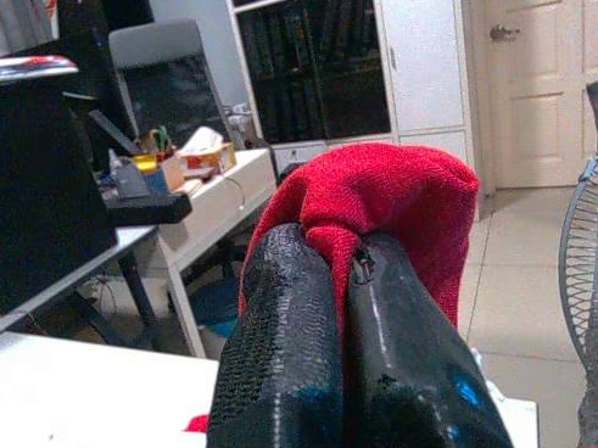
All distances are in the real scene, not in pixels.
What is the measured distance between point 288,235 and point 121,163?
1158mm

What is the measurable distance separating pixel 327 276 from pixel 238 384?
0.021 m

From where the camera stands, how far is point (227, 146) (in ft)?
4.429

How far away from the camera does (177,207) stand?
1036 mm

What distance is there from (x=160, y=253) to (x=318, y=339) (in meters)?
1.069

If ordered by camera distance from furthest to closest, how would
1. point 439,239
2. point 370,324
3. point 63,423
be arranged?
point 63,423 > point 439,239 > point 370,324

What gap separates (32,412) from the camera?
561 mm

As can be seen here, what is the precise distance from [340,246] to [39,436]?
543 mm

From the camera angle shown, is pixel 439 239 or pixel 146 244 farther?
pixel 146 244

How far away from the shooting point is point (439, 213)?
0.089 m

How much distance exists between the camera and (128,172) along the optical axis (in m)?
1.145

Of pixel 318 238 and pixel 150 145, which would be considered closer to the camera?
pixel 318 238

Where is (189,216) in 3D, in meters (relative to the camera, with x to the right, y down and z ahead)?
(-0.258, -0.019, 1.152)

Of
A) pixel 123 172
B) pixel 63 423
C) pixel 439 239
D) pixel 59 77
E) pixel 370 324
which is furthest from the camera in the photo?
pixel 123 172

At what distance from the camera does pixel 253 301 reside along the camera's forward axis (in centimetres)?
7.3

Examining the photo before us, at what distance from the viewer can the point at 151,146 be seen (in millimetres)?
1214

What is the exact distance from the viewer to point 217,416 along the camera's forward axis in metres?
0.062

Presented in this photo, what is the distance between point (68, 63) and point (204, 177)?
1.537 ft

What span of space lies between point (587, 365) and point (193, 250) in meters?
0.837

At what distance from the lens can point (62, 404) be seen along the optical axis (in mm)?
561

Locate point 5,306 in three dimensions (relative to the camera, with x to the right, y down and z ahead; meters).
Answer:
(-0.488, 0.137, 0.806)

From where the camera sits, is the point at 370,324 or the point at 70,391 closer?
the point at 370,324

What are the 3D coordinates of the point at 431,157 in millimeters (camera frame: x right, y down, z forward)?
(23, -12, 88)
